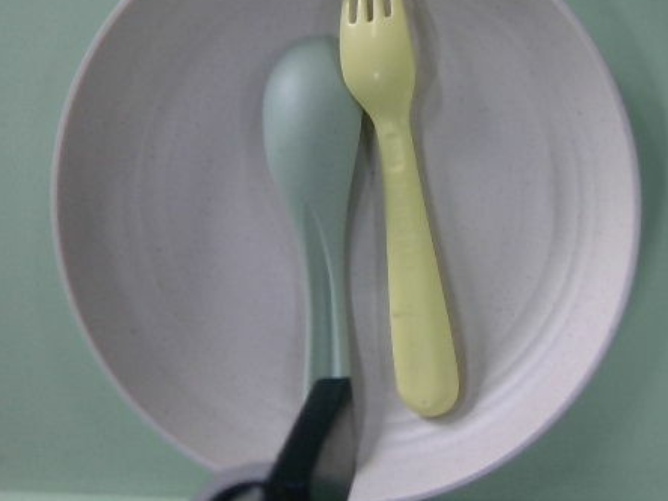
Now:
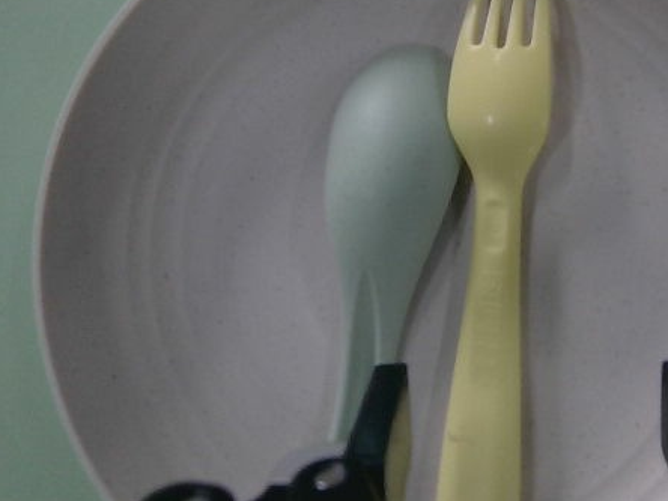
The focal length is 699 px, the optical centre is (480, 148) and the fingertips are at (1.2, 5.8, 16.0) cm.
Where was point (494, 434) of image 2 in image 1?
[426, 305]
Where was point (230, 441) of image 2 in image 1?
[233, 365]
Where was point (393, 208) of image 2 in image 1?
[318, 153]
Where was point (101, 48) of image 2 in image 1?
[80, 83]
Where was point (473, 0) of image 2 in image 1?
out of view
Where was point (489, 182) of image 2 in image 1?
[384, 120]
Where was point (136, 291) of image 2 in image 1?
[137, 264]
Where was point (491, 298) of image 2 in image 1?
[402, 204]
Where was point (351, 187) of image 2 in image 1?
[284, 145]
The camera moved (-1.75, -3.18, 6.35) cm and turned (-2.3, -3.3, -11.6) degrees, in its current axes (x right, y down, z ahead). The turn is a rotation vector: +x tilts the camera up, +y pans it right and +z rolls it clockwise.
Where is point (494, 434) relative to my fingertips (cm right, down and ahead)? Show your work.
In image 1: (426, 305)
Lens distortion: small
Without the rotation = (426, 305) rotated by (2.3, 3.3, 11.6) degrees = (439, 266)
Parallax in y = 266 - 434 = -168 px
Pixels from centre = 266 - 148 = 118 px
Depth = (focal length * move down - pixels from centre * move ahead) / parallax = (699 * (-3.18) - 118 * 6.35) / (-168) = (-2222.82 - 749.3) / (-168) = -2972.12 / (-168) = 17.7 cm
Right of the camera = (x - centre x) * depth / focal length = (494 - 480) * 17.7 / 699 = 0.4 cm
Down from the camera = (y - centre y) * depth / focal length = (434 - 148) * 17.7 / 699 = 7.2 cm
Offset = (right, down, depth) - fingertips = (0.4, 7.2, 17.7) - (1.2, 5.8, 16.0) = (-0.8, 1.4, 1.7) cm
Would closing now pinch that exact spot? maybe
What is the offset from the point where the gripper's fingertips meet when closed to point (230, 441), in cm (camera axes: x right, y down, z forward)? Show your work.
In image 1: (233, 365)
Lens distortion: small
Without the rotation = (233, 365) rotated by (2.3, 3.3, 11.6) degrees = (245, 283)
Parallax in y = 283 - 441 = -158 px
Pixels from centre = 283 - 148 = 135 px
Depth = (focal length * move down - pixels from centre * move ahead) / parallax = (699 * (-3.18) - 135 * 6.35) / (-158) = (-2222.82 - 857.25) / (-158) = -3080.07 / (-158) = 19.5 cm
Right of the camera = (x - centre x) * depth / focal length = (230 - 480) * 19.5 / 699 = -7.0 cm
Down from the camera = (y - centre y) * depth / focal length = (441 - 148) * 19.5 / 699 = 8.2 cm
Offset = (right, down, depth) - fingertips = (-7.0, 8.2, 19.5) - (1.2, 5.8, 16.0) = (-8.2, 2.4, 3.5) cm
Would closing now pinch that exact spot? no
